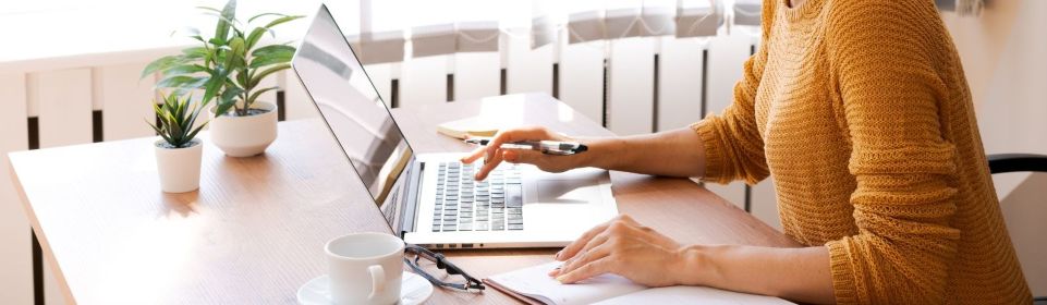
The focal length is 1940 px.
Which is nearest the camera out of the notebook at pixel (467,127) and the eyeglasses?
the eyeglasses
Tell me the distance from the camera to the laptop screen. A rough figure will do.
roughly 2.2 m
